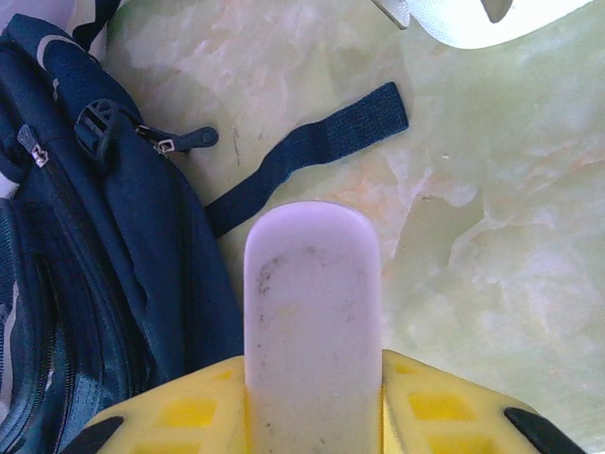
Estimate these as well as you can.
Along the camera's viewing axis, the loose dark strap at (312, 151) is 197 millimetres out.
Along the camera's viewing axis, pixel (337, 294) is 70 millimetres out.
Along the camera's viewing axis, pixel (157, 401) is 69 millimetres out.
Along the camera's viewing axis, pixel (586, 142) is 134 millimetres out.
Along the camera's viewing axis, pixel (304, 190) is 214 millimetres out.
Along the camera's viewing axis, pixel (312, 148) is 197 millimetres out.
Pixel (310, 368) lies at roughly 70 millimetres from the camera.
